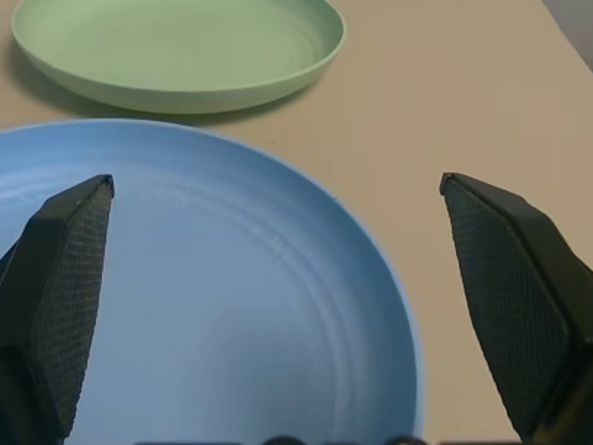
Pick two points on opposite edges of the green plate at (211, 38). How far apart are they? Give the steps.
Real size ≈ 19.1 cm
Edge pixels: (16, 38), (343, 38)
Size in the image = 343 − 16 = 327 px
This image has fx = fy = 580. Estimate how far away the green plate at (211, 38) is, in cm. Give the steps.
Depth = focal length × real size ÷ size in the image = 580 × 19.1 ÷ 327 = 33.9 cm
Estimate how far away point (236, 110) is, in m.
0.306
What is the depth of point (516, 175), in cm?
27.8
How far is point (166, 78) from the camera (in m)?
0.323
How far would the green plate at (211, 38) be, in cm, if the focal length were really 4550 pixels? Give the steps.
Depth = focal length × real size ÷ size in the image = 4550 × 19.1 ÷ 327 = 265.8 cm
